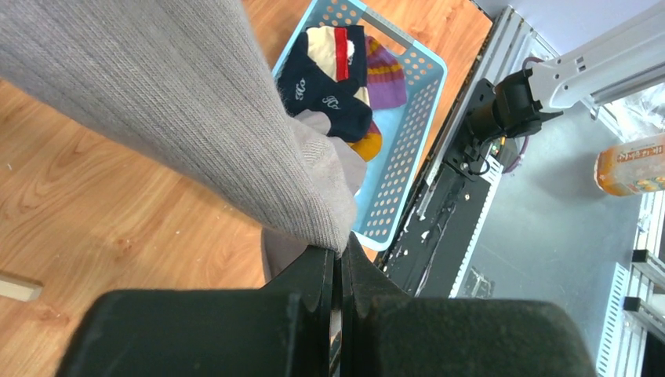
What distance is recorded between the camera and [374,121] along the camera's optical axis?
51.9cm

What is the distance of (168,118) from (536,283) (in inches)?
26.20

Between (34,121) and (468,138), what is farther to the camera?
(468,138)

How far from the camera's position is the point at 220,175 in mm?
93

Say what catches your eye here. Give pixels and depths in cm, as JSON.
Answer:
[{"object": "long grey ribbed sock", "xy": [180, 102], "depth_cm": 8.4}]

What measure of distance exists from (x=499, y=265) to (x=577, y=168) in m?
0.31

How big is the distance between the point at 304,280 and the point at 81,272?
377 mm

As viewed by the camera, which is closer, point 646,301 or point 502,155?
point 502,155

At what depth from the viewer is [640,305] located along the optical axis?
65.6 centimetres

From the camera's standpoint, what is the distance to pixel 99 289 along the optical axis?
35.4 centimetres

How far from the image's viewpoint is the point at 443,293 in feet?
1.69

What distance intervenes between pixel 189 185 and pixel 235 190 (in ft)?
1.13

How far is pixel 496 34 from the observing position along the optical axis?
26.66 inches

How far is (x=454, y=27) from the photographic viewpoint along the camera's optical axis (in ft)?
2.07

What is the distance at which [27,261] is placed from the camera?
33.6 cm

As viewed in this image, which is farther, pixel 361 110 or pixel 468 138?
pixel 468 138

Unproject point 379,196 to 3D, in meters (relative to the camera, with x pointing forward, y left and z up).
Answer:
(0.472, -0.058, -0.006)

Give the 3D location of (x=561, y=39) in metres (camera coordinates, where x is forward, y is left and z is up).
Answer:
(0.712, -0.475, 0.324)
